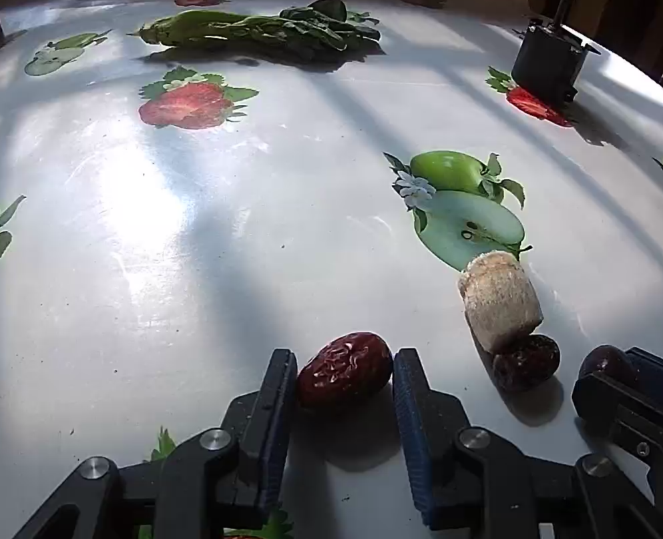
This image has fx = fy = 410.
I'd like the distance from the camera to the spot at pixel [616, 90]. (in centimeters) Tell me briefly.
Roughly 32.8 cm from the viewpoint.
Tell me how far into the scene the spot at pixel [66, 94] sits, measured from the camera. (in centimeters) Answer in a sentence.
It's about 22.8 cm away.
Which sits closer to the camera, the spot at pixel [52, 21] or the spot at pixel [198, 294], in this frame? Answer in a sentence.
That's the spot at pixel [198, 294].
